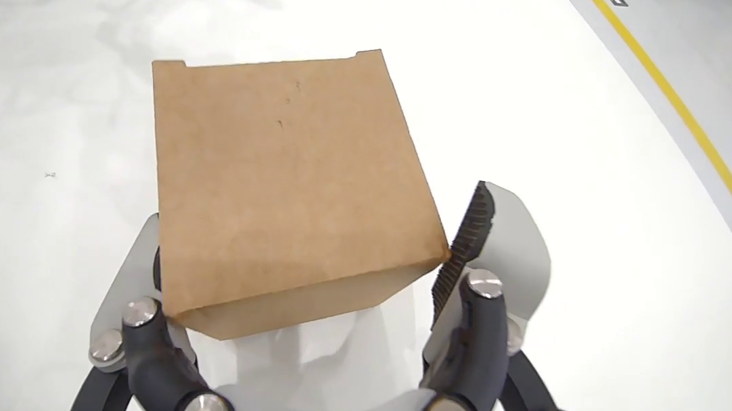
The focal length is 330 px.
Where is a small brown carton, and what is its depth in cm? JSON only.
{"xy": [287, 180], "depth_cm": 9.3}
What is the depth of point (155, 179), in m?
0.187
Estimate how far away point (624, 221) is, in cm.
21.7
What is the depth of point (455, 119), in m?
0.236
